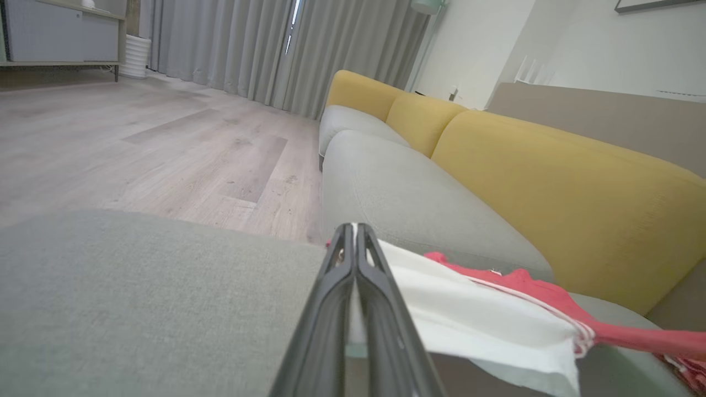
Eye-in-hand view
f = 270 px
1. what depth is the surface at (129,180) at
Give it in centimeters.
99.6 cm.
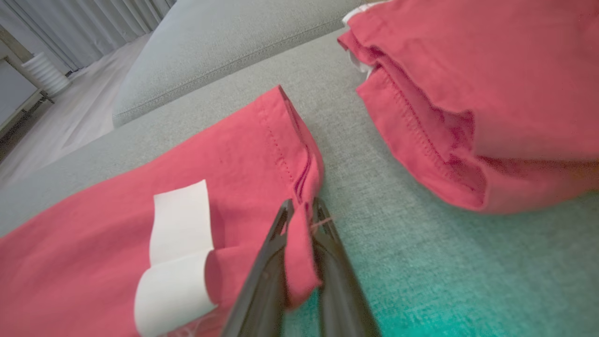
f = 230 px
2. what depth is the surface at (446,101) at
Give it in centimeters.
7.6 cm.
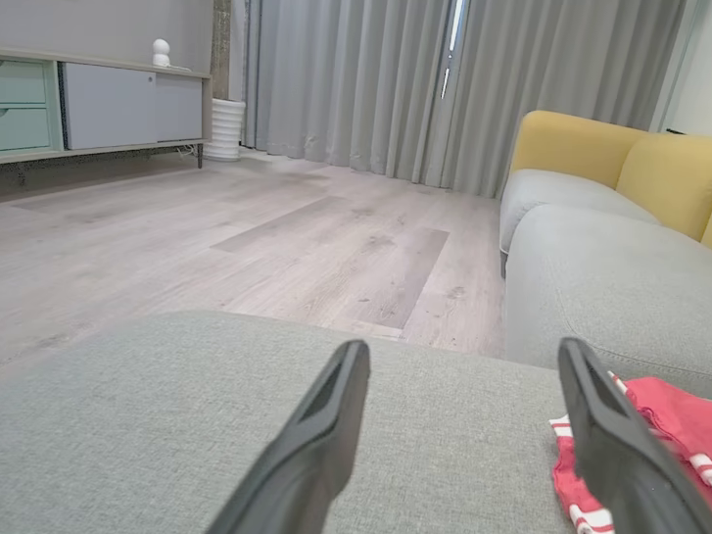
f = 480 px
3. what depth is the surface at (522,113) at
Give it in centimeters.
335.9 cm.
